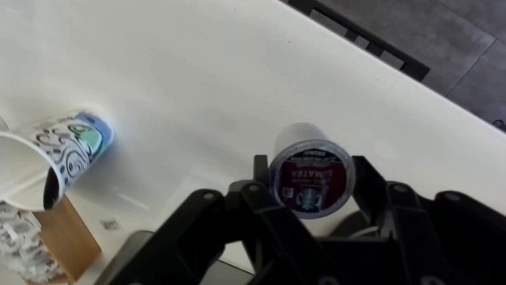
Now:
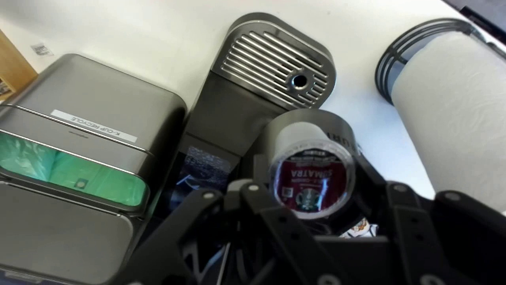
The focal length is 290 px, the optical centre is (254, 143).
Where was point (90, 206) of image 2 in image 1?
out of view
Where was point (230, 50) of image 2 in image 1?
hidden
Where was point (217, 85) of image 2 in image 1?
out of view
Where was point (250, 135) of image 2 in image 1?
out of view
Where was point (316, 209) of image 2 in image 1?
moved
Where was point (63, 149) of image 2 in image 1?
out of view
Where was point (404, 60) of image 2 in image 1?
out of view
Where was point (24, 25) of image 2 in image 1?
[98, 202]
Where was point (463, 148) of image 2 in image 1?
out of view
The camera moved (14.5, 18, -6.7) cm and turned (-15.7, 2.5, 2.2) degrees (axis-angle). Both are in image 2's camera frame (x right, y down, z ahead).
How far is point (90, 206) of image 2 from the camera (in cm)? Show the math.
Match in image 1: out of view, so can't triangulate
Depth by eye ≈ 47.5 cm
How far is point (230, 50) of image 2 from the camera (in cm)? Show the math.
Match in image 1: hidden, so can't triangulate
Depth by eye ≈ 46.6 cm
